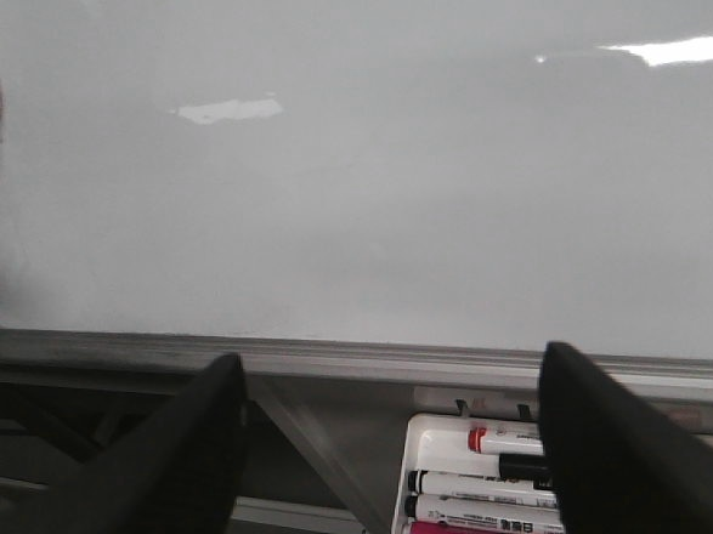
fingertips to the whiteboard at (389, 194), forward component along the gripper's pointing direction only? approx. 0.164 metres
